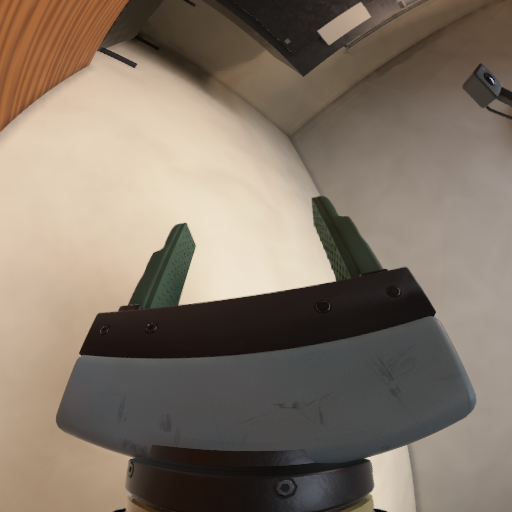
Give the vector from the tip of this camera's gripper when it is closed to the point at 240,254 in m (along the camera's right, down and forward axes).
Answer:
(-0.041, 0.017, 0.534)

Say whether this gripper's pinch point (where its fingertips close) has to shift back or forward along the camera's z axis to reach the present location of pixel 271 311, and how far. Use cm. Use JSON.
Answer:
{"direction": "back", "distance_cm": 8.9}

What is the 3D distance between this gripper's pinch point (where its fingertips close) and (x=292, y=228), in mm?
941

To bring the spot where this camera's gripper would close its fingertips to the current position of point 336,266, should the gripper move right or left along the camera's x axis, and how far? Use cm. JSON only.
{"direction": "right", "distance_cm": 4.0}

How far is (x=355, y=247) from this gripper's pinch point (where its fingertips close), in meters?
0.076

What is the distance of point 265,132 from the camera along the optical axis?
1771 millimetres

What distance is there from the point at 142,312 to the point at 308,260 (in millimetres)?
985

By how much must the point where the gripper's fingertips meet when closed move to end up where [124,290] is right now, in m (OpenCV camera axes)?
(-0.232, 0.084, 0.226)

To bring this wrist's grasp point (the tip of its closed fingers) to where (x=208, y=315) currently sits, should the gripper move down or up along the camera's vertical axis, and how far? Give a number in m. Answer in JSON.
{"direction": "down", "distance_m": 0.039}

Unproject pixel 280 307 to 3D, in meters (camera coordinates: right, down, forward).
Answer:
(0.007, 0.014, 0.062)

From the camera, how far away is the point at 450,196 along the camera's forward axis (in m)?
1.119

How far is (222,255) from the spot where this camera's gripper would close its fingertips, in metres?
0.482

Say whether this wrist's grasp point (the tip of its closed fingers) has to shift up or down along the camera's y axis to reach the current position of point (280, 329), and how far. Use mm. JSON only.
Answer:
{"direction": "down", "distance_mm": 40}

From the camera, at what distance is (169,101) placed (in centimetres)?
87.3

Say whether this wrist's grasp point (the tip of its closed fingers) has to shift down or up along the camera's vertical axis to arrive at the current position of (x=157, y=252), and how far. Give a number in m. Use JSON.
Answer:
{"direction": "down", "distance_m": 0.020}

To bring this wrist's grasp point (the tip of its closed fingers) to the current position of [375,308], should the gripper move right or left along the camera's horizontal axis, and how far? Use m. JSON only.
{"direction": "right", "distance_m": 0.034}

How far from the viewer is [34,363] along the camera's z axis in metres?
0.202

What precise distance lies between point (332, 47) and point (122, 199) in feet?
4.646

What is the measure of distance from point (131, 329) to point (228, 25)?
2.319 m

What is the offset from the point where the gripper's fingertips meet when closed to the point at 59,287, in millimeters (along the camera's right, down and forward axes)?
(-311, 72, 135)
